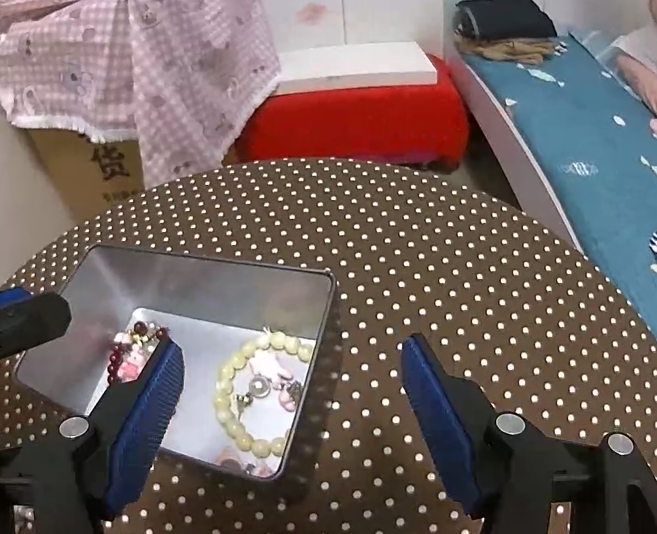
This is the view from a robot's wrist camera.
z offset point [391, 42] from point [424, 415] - 127 centimetres
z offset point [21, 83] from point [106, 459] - 61 centimetres
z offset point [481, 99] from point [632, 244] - 49 centimetres
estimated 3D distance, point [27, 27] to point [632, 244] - 136 centimetres
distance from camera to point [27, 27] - 60 centimetres
